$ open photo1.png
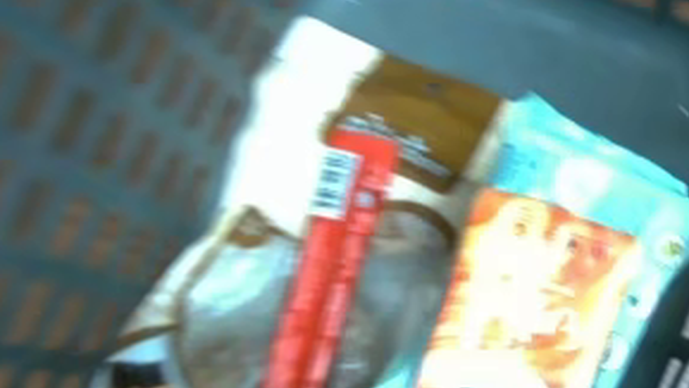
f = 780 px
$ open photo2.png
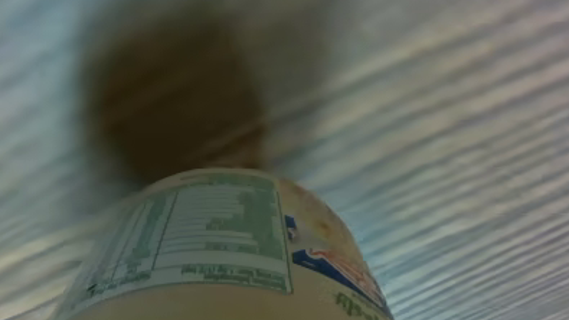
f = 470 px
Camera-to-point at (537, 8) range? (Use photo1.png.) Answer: 38.4 cm
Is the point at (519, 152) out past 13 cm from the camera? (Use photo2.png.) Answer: Yes
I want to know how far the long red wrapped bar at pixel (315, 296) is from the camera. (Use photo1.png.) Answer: 34.2 cm
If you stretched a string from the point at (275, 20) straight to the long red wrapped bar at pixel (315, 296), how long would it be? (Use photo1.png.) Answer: 13.7 cm
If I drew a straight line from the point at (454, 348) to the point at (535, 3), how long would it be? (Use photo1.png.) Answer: 21.4 cm
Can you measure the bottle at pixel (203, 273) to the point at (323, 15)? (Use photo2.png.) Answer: 9.2 cm
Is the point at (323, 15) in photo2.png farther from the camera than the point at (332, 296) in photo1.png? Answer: No
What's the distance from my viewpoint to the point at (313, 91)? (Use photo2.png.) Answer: 14.3 cm
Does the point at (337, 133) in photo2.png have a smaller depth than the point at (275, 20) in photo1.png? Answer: Yes
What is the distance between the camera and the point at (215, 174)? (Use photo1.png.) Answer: 38.7 cm
